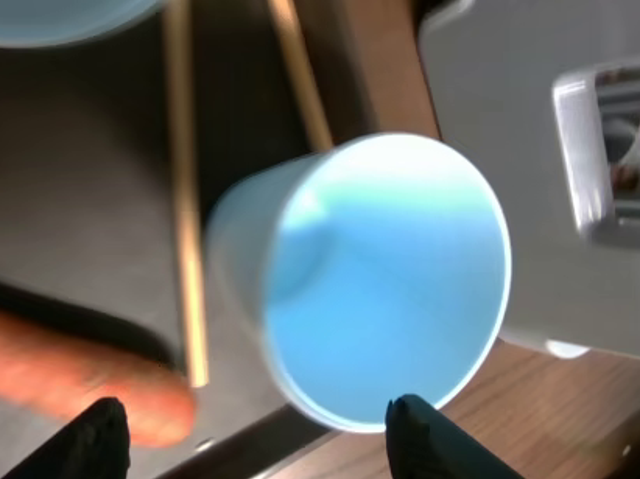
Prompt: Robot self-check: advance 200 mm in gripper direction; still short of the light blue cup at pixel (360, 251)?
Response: no

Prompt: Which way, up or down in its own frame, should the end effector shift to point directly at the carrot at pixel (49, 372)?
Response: You'd move down.

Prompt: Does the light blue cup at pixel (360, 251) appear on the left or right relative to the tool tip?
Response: Confirmed: right.

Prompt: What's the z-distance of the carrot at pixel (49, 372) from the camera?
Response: Looks like 157 mm.

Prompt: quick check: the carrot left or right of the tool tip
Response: From what I can see, left.

